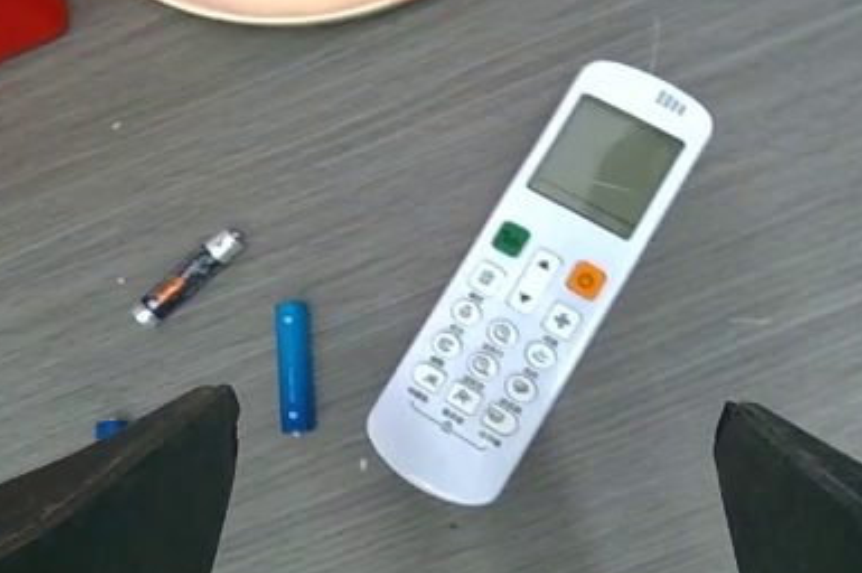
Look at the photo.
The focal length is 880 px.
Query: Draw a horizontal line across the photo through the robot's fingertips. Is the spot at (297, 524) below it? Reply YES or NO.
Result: YES.
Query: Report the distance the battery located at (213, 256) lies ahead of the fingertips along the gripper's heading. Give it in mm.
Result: Something like 118 mm.
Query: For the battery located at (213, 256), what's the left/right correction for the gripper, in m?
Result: Something like 0.089 m to the left.
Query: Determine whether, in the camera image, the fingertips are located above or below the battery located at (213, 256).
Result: In the camera image, the fingertips are below the battery located at (213, 256).
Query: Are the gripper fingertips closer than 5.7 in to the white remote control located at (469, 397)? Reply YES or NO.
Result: YES
